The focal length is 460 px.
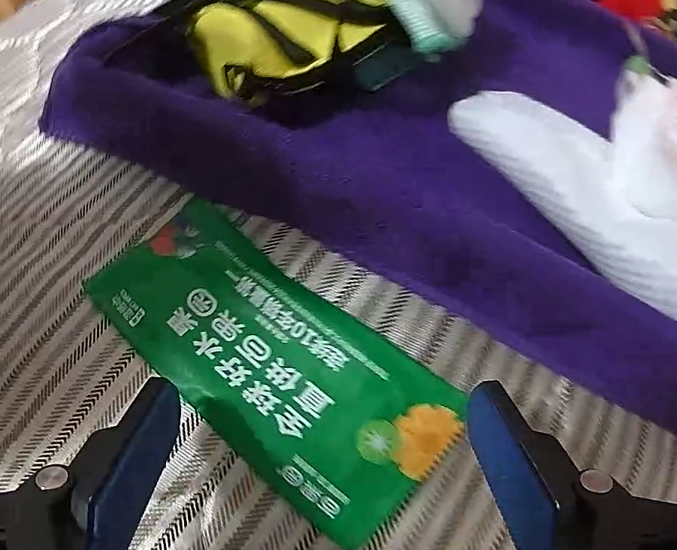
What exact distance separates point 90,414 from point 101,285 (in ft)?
0.15

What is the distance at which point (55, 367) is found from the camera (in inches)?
5.26

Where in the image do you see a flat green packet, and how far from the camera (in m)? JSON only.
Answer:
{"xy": [270, 392], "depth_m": 0.130}

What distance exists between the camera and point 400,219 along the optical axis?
0.13 metres

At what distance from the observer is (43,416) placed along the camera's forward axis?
124 millimetres

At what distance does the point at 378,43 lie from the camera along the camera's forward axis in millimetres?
180

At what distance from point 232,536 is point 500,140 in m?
0.16

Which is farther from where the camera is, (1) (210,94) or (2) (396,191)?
(1) (210,94)

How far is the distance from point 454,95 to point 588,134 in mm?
64

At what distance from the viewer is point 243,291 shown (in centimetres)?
14.5

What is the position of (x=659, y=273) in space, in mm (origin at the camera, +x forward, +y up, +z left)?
(113, 0, -95)

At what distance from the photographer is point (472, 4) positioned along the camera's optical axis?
0.19m

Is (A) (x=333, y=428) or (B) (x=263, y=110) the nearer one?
(A) (x=333, y=428)

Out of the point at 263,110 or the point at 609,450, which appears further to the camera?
the point at 263,110

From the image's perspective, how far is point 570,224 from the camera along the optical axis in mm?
134

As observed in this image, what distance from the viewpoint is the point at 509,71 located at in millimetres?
210

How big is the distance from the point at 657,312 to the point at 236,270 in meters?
0.13

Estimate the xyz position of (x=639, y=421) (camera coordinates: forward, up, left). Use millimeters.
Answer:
(124, -49, -100)
